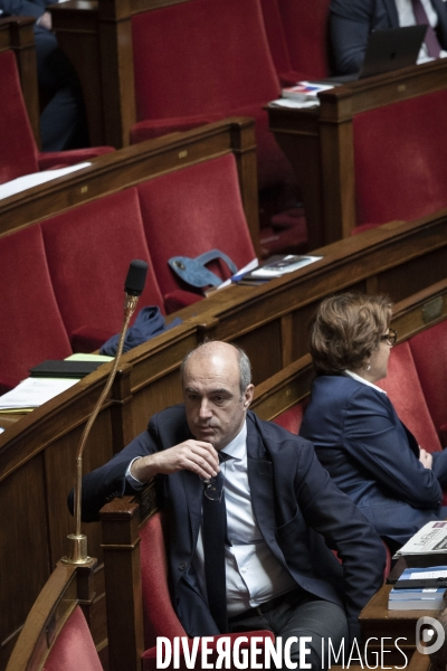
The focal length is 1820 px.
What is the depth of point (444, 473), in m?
4.502
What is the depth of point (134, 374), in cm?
442.9
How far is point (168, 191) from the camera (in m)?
5.326
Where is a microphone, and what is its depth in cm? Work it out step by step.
Pixel: (129, 309)
Edge pixels: (66, 561), (138, 260)
Apparent span = √((138 − 66)² + (561 − 260)²) = 309 px
True span ≈ 65.2 cm
Depth = focal length × true span ÷ apparent span = 1820 × 65.2 ÷ 309 = 384.0 cm
